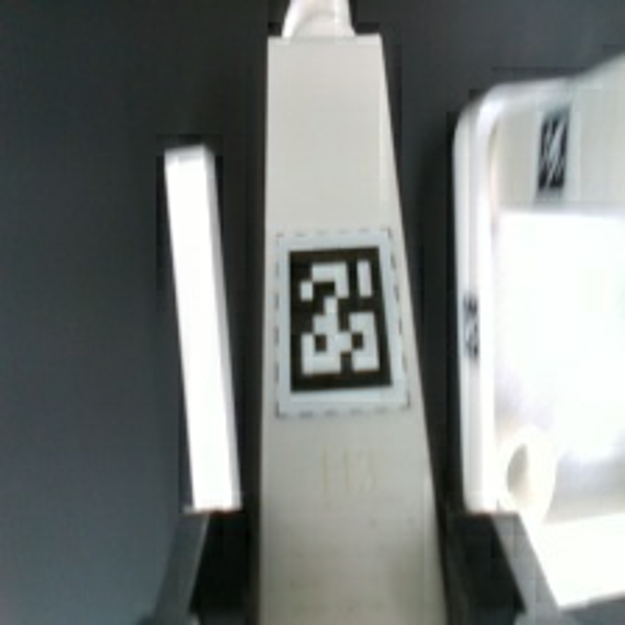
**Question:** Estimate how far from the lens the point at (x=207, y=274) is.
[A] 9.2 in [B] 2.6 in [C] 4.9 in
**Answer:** A

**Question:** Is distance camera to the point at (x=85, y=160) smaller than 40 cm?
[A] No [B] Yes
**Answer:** B

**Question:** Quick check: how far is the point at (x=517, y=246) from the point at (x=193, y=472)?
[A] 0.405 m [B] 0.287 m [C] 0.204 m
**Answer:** C

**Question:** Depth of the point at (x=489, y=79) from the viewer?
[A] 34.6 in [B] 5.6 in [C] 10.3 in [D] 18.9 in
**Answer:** C

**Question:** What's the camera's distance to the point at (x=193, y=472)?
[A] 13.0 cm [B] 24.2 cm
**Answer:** B

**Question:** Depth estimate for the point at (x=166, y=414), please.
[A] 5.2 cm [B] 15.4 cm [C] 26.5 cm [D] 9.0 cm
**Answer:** C

